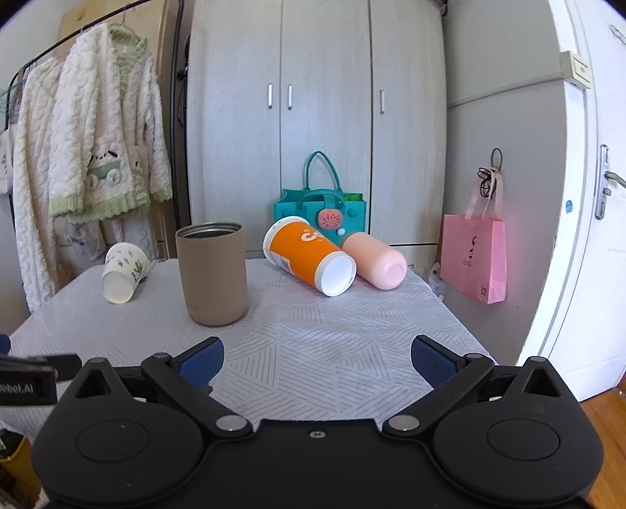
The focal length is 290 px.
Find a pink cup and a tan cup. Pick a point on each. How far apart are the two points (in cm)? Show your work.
Pink cup: pixel (375, 261), depth: about 38.7 cm
Tan cup: pixel (212, 273), depth: about 27.9 cm
Difference in the image plane: about 18.4 cm
Depth difference = 38.7 - 27.9 = 10.8 cm
Straight-line distance = sqrt(difference in the image plane^2 + depth difference^2) = sqrt(18.4^2 + 10.8^2) = 21.3 cm
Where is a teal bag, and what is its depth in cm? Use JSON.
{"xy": [319, 211], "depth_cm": 89.2}
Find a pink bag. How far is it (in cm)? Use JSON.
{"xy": [473, 258], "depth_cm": 85.9}
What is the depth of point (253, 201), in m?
1.045
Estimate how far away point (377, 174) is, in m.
1.081
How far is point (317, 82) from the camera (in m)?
0.910
